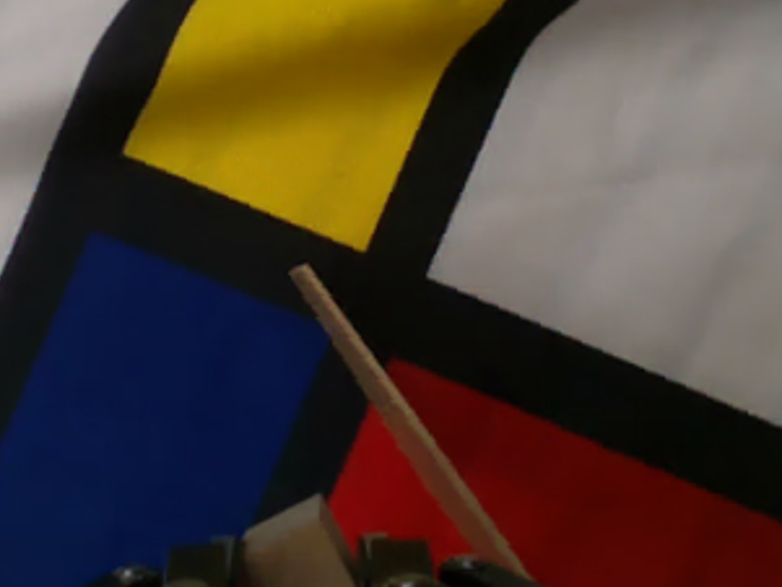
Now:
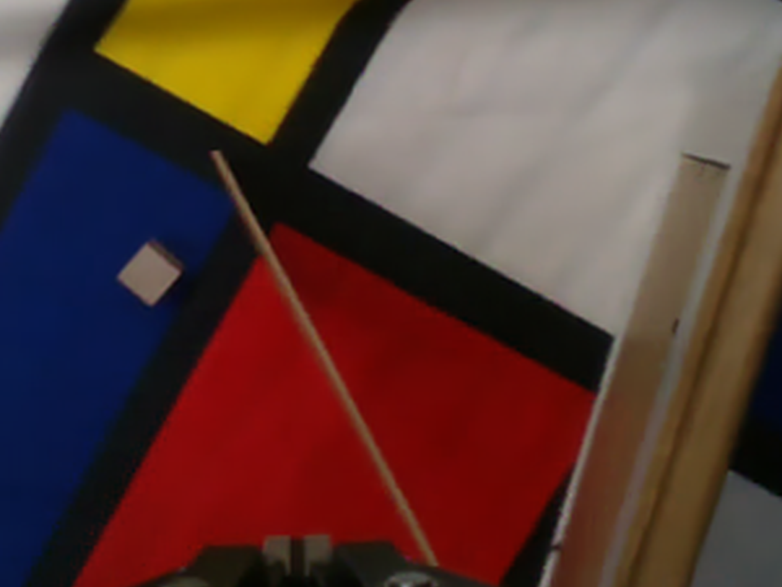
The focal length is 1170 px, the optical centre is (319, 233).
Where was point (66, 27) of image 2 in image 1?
[78, 126]
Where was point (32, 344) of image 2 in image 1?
[74, 559]
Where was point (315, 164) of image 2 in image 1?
[435, 273]
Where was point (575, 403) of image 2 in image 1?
out of view
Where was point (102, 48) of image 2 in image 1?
[131, 148]
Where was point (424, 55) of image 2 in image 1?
[565, 106]
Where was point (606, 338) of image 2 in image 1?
out of view
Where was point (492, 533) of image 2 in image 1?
out of view
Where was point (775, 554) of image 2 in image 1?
out of view
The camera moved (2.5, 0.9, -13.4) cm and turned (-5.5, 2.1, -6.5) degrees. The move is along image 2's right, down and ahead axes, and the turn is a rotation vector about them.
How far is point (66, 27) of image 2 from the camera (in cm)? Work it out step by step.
Same point in image 1: (78, 126)
Lens distortion: small
Without the rotation = (78, 126) rotated by (5.5, -2.1, 6.5) degrees = (50, -20)
Parallax in y = -20 - 27 = -47 px
Pixels from centre = -20 - 233 = -253 px
Depth = (focal length * move down - pixels from centre * move ahead) / parallax = (1170 * 0.9 - (-253) * (-13.4)) / (-47) = (1053 - 3390.2) / (-47) = -2337.2 / (-47) = 49.7 cm
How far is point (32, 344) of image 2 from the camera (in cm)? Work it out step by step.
Same point in image 1: (74, 559)
Lens distortion: small
Without the rotation = (74, 559) rotated by (5.5, -2.1, 6.5) degrees = (6, 412)
Parallax in y = 412 - 344 = 68 px
Pixels from centre = 412 - 233 = 179 px
Depth = (focal length * move down - pixels from centre * move ahead) / parallax = (1170 * 0.9 - 179 * (-13.4)) / 68 = (1053 - (-2398.6)) / 68 = 3451.6 / 68 = 50.8 cm
